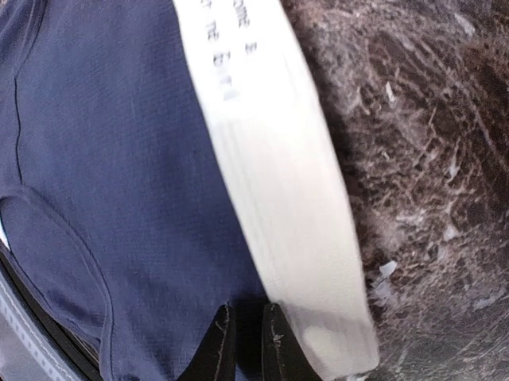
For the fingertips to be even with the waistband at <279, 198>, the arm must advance 1 centimeter.
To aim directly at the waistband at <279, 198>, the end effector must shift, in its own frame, up.
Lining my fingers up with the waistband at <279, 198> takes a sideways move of 1 centimeter to the right.
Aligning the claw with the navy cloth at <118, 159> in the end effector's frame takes 5 centimeters left and 5 centimeters up.
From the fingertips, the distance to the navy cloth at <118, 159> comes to 8 centimeters.
